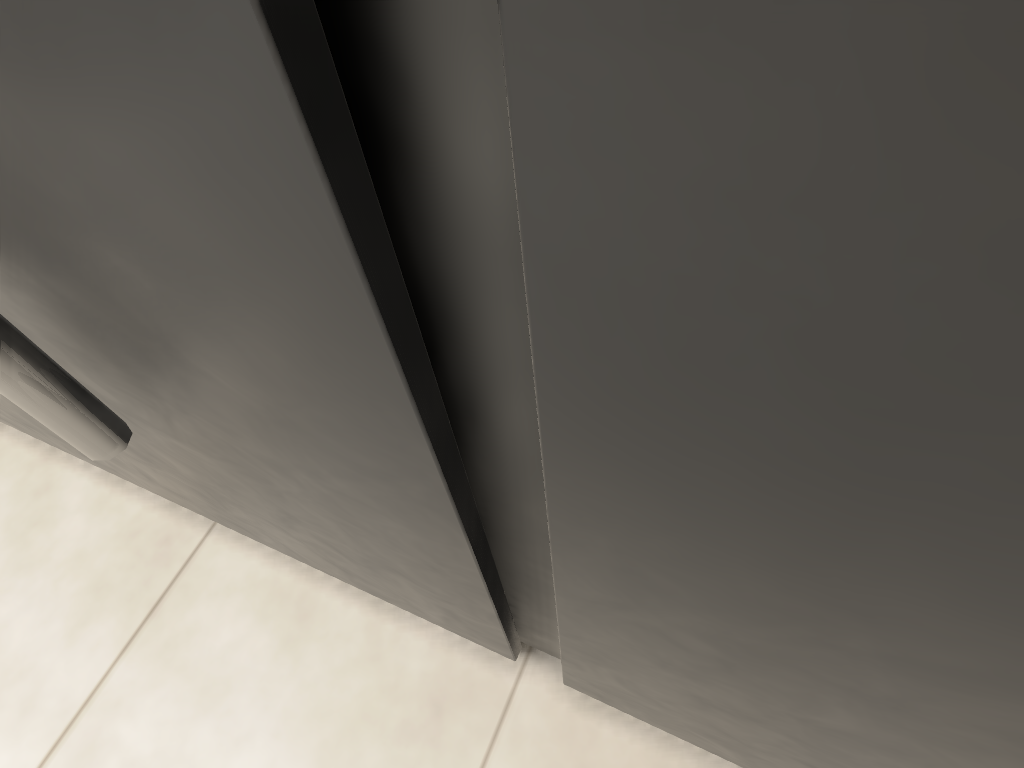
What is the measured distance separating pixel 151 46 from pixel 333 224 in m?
0.063

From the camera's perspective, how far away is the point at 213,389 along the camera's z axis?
390 mm

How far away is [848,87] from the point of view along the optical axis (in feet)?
0.343

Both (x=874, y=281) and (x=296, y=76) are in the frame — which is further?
(x=296, y=76)

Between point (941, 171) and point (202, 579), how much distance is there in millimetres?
985

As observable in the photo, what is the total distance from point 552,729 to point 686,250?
2.463 ft

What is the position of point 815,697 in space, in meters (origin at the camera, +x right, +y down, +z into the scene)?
(0.180, 0.185, 0.376)

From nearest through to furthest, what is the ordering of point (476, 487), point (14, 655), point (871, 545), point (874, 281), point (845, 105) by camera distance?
point (845, 105) → point (874, 281) → point (871, 545) → point (476, 487) → point (14, 655)

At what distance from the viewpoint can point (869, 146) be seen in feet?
0.363

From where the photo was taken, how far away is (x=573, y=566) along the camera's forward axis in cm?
37.1

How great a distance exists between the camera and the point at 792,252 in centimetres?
13.5

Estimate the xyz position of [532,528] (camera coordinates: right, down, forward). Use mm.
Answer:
(14, 100, 441)

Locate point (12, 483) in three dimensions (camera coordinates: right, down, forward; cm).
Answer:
(-79.2, 15.8, 100.8)

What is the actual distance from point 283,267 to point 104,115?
7.0 cm

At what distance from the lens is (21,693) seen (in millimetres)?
828

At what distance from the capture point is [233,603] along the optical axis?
2.857 feet

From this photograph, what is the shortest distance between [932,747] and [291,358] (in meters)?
0.409

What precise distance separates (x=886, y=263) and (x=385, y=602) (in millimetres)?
830

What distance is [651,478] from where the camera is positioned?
24.3 centimetres

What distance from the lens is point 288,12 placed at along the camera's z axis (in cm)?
15.1

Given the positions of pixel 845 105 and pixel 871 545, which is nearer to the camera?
pixel 845 105

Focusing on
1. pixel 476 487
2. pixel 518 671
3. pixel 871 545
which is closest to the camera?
pixel 871 545

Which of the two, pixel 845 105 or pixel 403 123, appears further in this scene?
pixel 403 123
